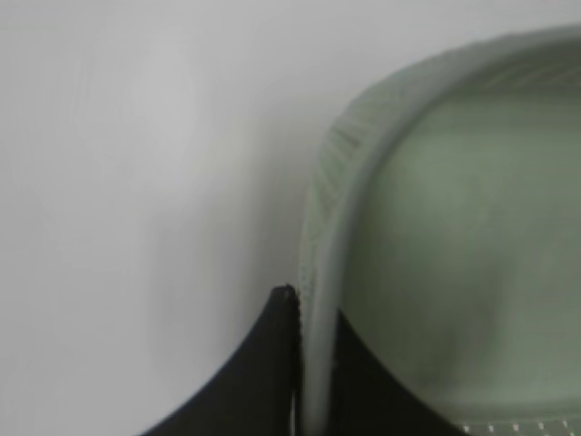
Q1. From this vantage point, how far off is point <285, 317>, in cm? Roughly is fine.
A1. Around 10 centimeters.

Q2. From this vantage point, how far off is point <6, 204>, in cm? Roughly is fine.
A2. Around 22 centimeters.

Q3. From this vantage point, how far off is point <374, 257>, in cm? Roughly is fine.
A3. Around 18 centimeters.

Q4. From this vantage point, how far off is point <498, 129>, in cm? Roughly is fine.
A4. Around 17 centimeters.

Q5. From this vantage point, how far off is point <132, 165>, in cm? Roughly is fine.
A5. Around 21 centimeters.

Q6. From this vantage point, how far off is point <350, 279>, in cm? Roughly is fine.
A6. Around 18 centimeters.

